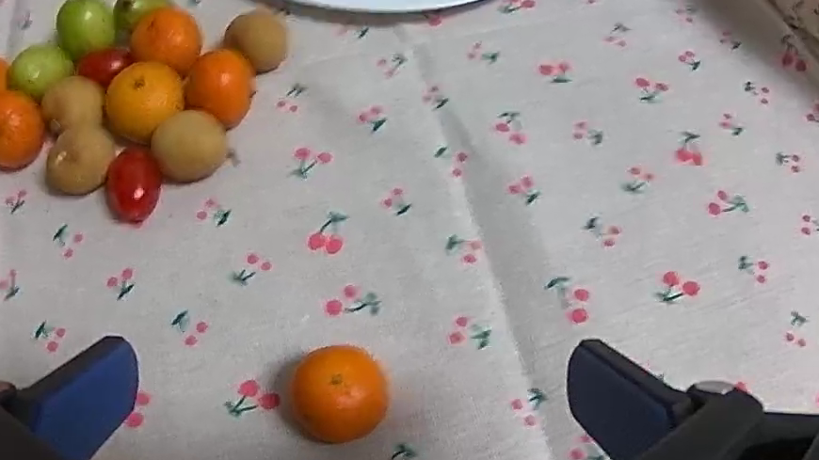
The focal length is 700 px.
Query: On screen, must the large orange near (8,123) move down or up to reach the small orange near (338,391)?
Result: Down
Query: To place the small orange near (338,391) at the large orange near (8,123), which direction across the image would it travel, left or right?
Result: Left
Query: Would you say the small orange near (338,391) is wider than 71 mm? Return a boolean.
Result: False
